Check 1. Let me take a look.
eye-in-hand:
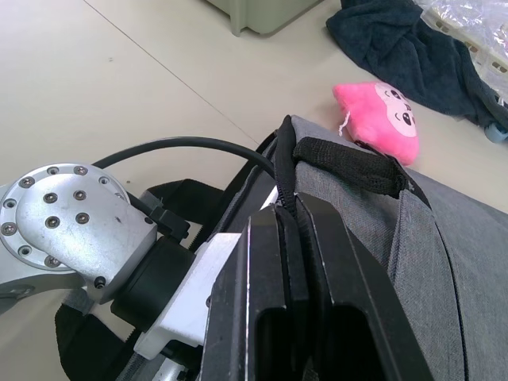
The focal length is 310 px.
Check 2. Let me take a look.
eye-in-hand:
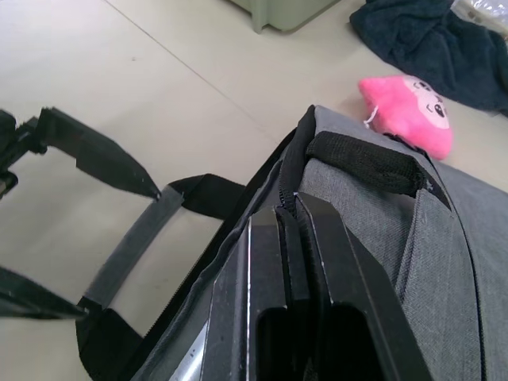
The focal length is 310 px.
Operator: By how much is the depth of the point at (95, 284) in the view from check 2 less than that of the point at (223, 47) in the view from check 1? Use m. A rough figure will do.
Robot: 0.17
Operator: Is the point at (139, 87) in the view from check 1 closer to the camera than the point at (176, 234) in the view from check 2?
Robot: no
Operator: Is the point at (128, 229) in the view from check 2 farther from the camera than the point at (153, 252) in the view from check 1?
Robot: yes
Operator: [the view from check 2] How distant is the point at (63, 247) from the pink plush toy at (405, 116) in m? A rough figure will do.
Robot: 0.30
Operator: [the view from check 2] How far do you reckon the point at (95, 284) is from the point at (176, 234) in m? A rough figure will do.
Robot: 0.06
